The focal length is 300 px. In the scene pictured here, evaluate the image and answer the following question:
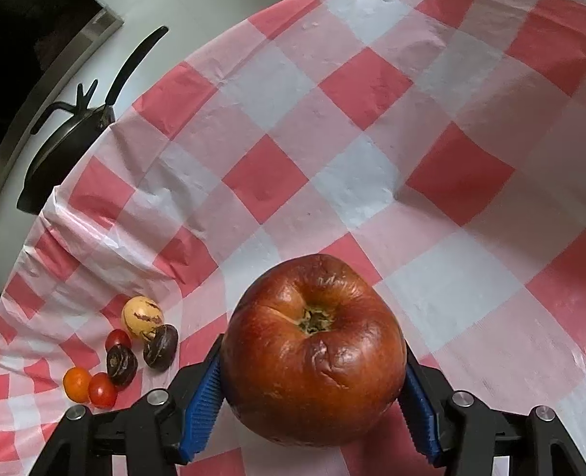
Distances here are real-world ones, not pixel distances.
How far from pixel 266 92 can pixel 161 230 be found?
5.98 inches

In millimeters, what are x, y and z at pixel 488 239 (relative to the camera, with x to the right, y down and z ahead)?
(104, -1, 134)

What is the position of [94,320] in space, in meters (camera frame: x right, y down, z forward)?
(-0.242, 0.092, 0.290)

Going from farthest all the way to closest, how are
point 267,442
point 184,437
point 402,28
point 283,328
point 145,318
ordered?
1. point 145,318
2. point 402,28
3. point 267,442
4. point 283,328
5. point 184,437

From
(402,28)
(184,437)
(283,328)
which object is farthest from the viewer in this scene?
(402,28)

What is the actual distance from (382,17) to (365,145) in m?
0.12

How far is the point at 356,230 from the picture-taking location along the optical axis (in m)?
0.20

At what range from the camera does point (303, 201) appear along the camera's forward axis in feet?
0.76

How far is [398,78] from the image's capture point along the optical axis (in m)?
0.19

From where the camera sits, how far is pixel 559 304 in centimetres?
8.7

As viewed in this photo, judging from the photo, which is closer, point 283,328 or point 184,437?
point 184,437

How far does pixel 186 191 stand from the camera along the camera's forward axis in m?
0.24

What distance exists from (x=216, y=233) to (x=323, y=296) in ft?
0.63

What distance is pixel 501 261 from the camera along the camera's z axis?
0.397ft

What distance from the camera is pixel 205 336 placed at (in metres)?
0.22

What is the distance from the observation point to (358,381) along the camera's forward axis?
69mm

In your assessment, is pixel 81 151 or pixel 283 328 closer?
pixel 283 328

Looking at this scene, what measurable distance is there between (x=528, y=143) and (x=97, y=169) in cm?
31.0

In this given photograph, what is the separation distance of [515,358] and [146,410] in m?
0.13

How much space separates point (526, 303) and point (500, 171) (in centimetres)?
7.7

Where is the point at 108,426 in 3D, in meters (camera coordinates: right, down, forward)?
(-0.055, 0.052, 0.061)

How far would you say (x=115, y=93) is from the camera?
422mm

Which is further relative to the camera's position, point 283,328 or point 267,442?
point 267,442
